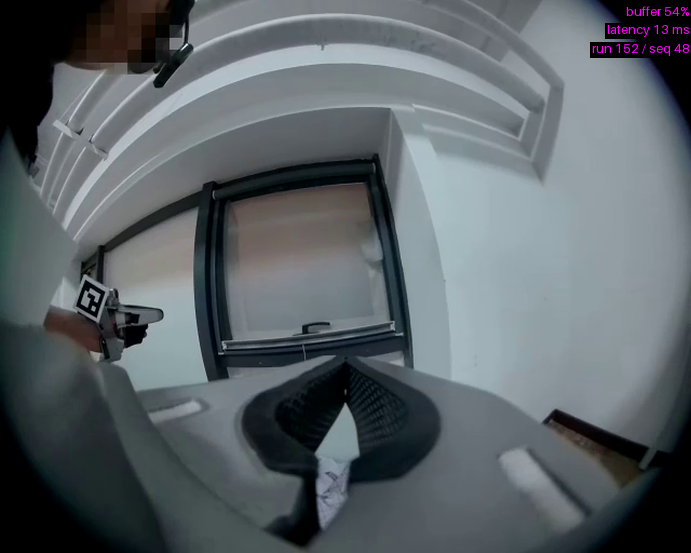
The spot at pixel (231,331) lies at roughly 69 cm from the camera.
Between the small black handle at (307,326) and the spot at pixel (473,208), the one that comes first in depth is the spot at pixel (473,208).
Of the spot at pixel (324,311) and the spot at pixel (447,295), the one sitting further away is the spot at pixel (324,311).
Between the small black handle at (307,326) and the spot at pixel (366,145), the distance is 91 cm.
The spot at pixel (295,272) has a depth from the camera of 75 cm.
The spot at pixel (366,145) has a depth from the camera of 68 cm.
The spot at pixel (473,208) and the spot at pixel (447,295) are 33 cm apart.
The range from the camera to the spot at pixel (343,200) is 81 cm.
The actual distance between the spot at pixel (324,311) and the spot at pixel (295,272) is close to 23 cm.
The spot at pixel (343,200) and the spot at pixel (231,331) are 89 cm apart.
